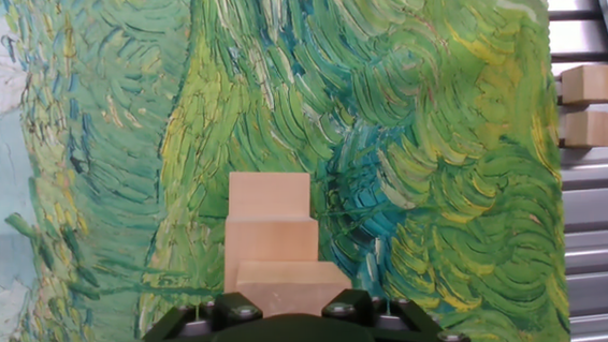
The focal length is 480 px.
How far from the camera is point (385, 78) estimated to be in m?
0.426

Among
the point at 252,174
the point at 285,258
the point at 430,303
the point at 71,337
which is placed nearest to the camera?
the point at 285,258

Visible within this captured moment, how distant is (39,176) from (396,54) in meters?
0.317

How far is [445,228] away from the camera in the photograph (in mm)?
437

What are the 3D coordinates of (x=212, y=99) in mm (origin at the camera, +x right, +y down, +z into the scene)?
(-78, -61, 411)

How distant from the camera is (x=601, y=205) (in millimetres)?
459

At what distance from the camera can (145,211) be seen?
402 millimetres

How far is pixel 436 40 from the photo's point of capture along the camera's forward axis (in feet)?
1.431

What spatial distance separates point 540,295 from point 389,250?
0.149 metres

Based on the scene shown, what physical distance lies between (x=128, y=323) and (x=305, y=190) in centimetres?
18.6

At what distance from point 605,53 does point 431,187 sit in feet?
0.705

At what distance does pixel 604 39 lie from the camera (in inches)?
18.19

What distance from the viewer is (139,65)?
0.403 metres

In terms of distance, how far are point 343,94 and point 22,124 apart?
0.265 metres

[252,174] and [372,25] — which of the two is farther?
[372,25]

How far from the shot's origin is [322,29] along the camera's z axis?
16.68 inches

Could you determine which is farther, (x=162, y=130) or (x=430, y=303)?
(x=430, y=303)

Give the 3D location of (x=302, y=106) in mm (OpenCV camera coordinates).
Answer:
(-1, -56, 419)

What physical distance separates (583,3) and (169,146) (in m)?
0.405

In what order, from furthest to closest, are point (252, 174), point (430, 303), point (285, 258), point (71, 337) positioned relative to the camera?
point (430, 303) > point (71, 337) > point (252, 174) > point (285, 258)

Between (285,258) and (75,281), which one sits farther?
(75,281)

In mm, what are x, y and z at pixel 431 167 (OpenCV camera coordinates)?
(114, -3, 436)

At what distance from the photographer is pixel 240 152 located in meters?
0.413
